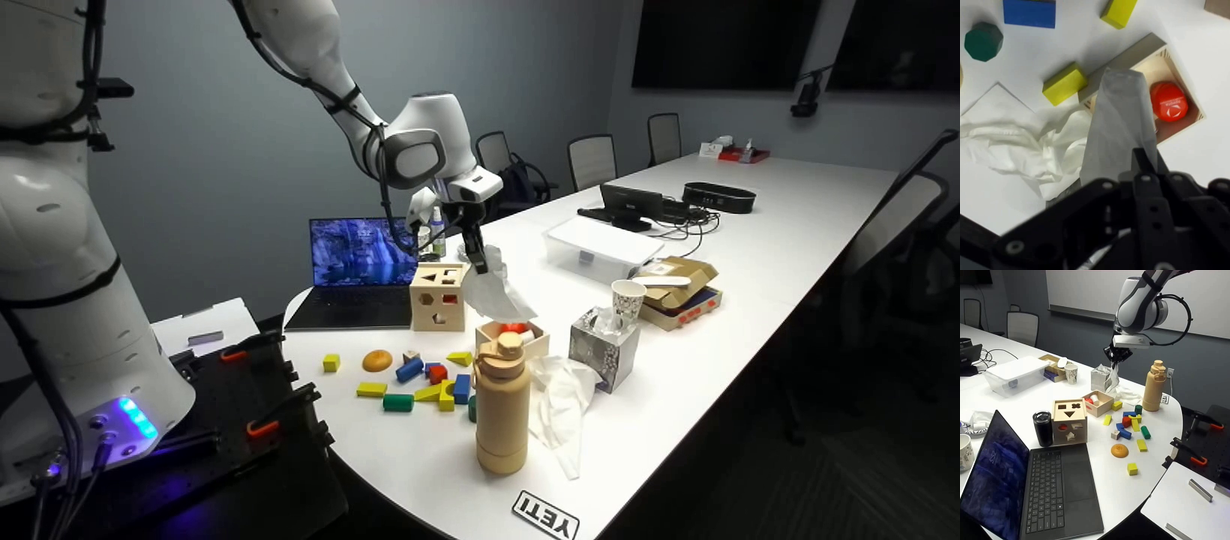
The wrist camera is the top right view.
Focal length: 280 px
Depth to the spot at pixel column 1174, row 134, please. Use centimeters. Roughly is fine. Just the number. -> 40
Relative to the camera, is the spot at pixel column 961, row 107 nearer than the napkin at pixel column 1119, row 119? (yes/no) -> no
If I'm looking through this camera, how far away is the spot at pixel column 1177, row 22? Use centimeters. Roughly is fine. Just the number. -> 38
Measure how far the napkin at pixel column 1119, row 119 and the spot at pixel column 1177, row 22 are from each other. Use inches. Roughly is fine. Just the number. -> 11
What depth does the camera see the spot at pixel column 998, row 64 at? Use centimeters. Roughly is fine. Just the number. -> 38
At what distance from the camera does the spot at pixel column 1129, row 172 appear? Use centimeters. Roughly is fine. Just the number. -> 16
